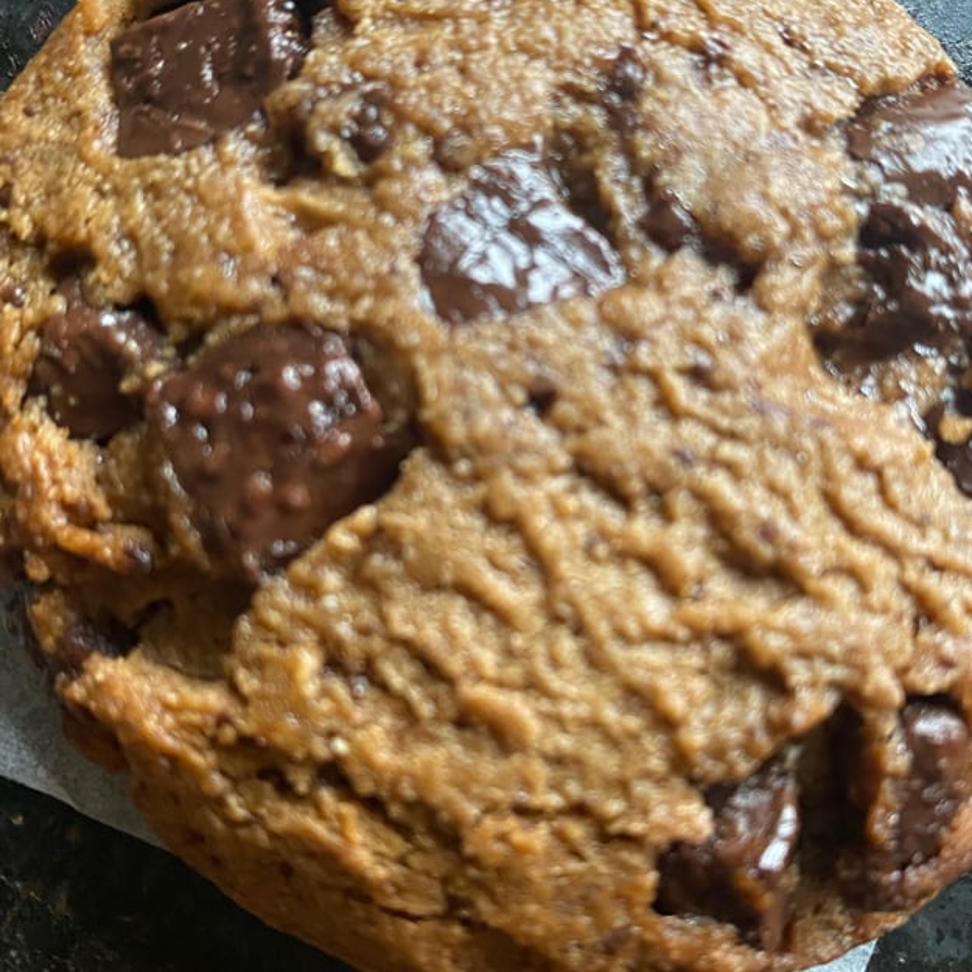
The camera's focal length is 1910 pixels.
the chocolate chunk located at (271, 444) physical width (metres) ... 0.02
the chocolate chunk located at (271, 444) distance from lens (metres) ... 0.15
